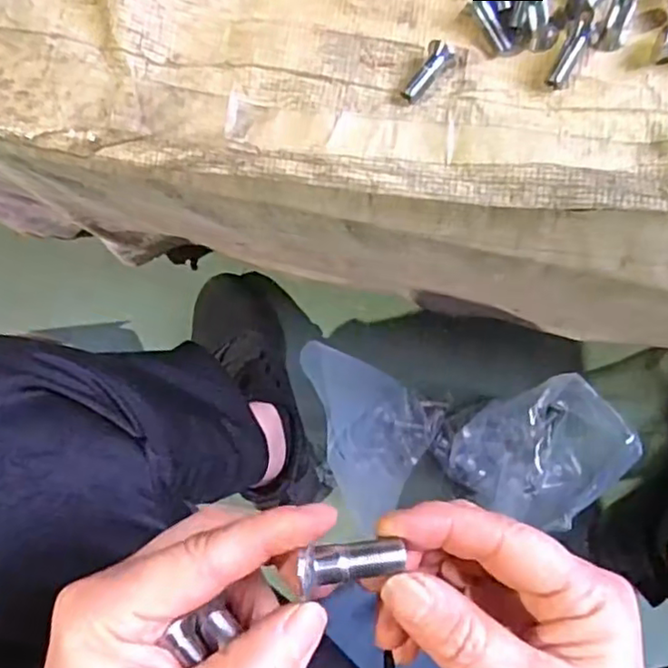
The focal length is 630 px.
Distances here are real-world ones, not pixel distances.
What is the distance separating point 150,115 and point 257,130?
0.06 m

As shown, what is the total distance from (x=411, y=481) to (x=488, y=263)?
0.946 ft

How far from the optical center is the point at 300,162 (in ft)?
1.18

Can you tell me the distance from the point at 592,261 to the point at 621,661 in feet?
0.81

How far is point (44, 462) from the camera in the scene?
0.901 feet

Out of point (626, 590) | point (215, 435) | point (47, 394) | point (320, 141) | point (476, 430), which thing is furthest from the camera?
point (476, 430)

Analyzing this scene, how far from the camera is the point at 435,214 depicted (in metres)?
0.38

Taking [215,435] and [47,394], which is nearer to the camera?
[47,394]

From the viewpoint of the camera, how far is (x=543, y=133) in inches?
13.82

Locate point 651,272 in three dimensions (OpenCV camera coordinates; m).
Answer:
(0.190, -0.037, 0.378)

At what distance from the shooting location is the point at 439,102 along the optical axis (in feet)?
1.20

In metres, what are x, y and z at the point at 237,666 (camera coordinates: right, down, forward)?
(-0.028, 0.096, 0.182)

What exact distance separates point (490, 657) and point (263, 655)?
66mm

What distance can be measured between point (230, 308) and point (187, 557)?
46.8 centimetres

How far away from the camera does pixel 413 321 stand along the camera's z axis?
2.238 feet

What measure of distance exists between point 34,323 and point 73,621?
57.7cm

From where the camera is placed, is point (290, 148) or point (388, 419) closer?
point (290, 148)

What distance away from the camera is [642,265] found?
374mm

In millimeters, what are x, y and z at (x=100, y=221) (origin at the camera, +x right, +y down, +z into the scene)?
(-201, -96, 543)

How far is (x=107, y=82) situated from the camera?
36.6 cm

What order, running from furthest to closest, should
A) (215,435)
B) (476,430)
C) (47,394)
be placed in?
(476,430)
(215,435)
(47,394)

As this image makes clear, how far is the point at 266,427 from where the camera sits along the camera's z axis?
548mm
